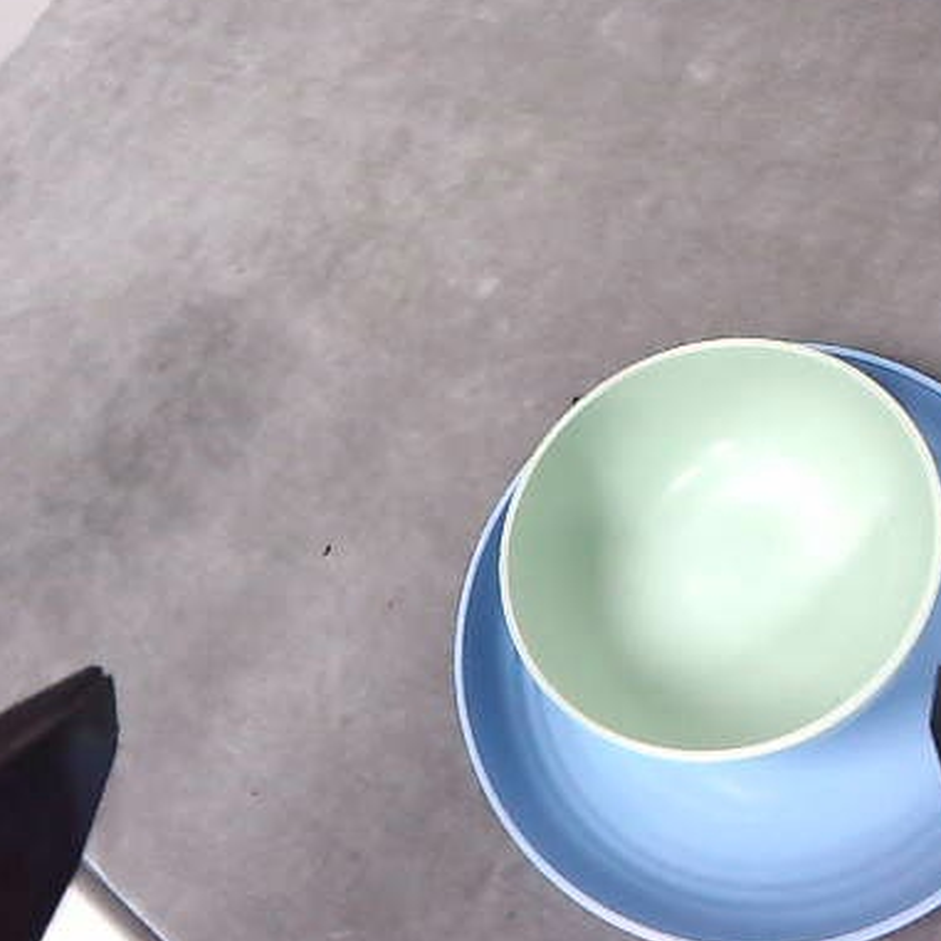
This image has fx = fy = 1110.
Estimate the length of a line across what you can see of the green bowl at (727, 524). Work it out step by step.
Actual size ≈ 13.6 cm
Edges: (565, 708), (883, 390)
Apparent size = √((883 - 565)² + (708 - 390)²) = 450 px
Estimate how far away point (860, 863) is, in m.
0.324
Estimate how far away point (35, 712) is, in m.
0.109
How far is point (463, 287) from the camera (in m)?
0.505
